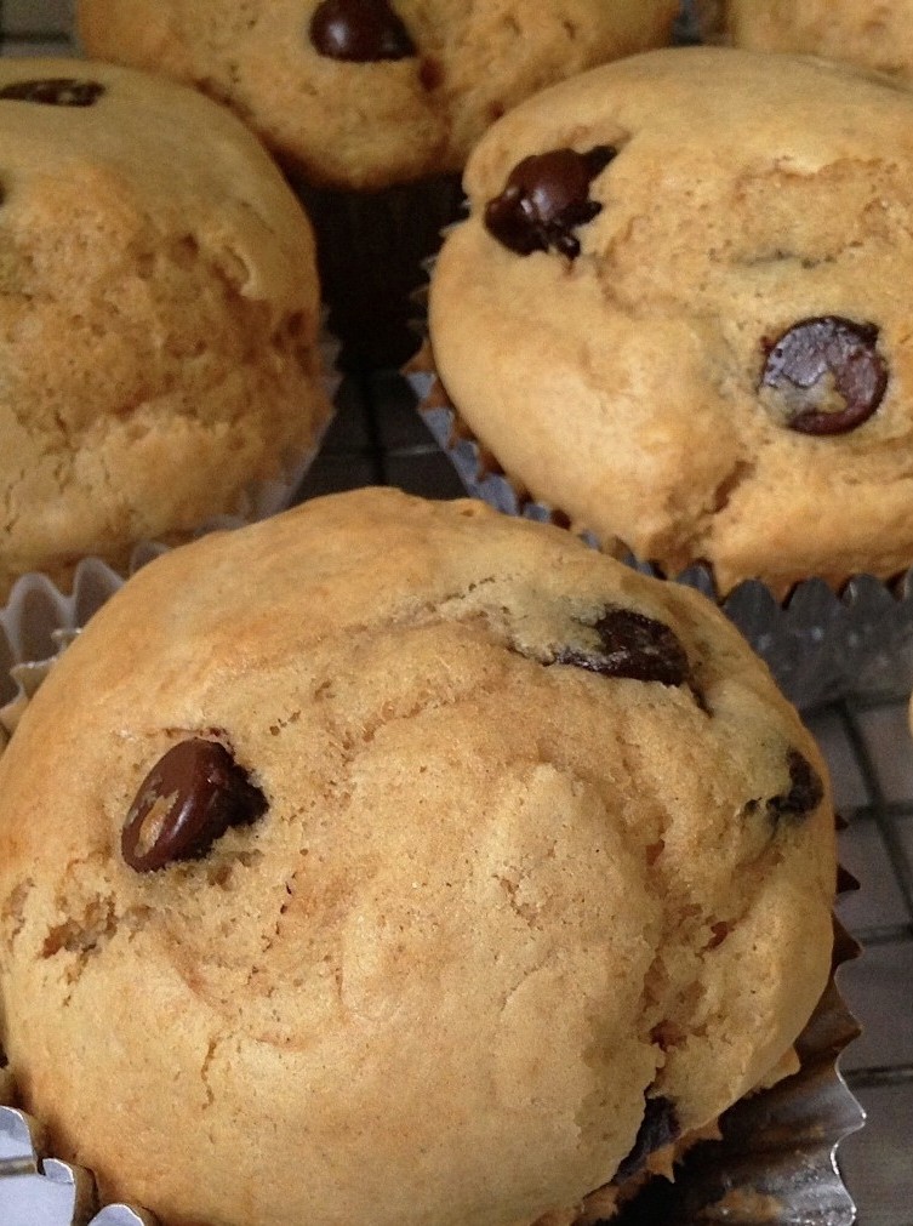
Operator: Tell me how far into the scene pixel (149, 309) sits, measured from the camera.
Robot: 184 millimeters
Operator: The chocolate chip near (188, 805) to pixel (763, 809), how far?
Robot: 42 millimeters
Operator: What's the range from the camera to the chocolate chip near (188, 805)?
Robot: 141 millimeters
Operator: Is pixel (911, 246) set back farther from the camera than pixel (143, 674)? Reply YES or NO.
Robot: YES
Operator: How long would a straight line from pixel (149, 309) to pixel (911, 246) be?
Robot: 70 millimeters
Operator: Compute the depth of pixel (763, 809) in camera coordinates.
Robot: 147 millimeters
